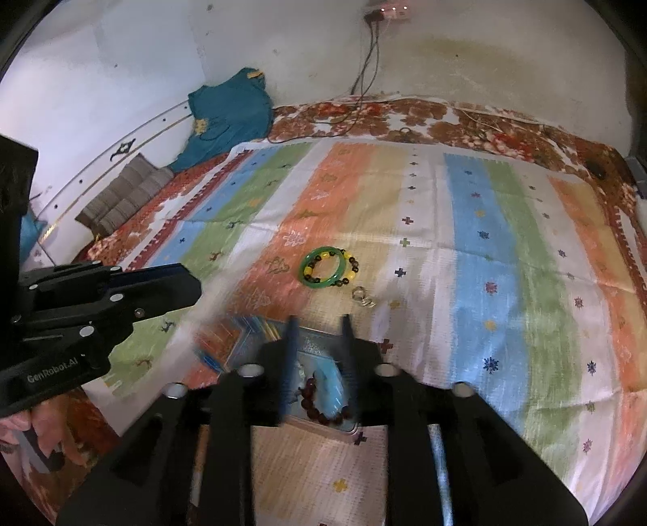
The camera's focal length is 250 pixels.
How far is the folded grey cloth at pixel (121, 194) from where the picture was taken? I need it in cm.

That's 63.2 cm.

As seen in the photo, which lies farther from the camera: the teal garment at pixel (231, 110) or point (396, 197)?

That would be the teal garment at pixel (231, 110).

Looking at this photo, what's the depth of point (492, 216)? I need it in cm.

37.3 cm or so.

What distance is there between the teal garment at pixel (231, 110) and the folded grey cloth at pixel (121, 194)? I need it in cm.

Roughly 54.6 cm in a straight line.

